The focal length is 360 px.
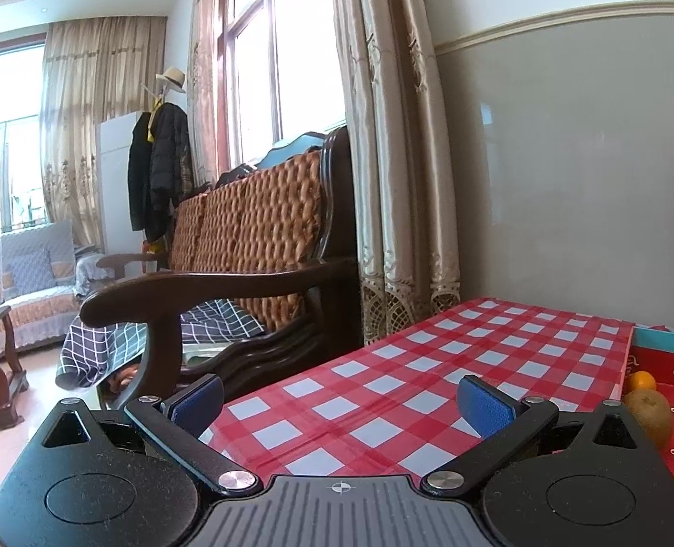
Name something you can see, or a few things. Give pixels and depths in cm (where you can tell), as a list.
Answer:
- kiwi (648,409)
- tablecloth (379,391): 34.0 cm
- curtain (388,154): 63.8 cm
- wooden armchair (226,276): 61.3 cm

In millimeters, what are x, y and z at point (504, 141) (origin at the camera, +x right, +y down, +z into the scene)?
(320, -258, 599)

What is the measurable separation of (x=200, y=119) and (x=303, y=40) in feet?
2.79

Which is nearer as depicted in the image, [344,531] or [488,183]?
[344,531]

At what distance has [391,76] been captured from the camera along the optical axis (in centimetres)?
61.7

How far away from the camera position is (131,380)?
1.937ft

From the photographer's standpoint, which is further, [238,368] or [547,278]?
[238,368]

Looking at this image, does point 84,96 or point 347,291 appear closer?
point 347,291

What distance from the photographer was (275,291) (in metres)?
0.68

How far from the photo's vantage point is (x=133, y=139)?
1973mm

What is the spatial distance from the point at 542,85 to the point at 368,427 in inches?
25.01

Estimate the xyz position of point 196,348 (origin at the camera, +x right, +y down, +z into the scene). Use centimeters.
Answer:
(-31.4, 16.5, 73.7)

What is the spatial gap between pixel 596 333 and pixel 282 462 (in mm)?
448

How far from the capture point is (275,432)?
0.28m

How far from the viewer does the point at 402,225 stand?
659mm

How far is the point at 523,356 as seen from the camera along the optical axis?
37.6 centimetres

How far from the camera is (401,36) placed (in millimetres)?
617

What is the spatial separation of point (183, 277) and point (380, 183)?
15.76 inches
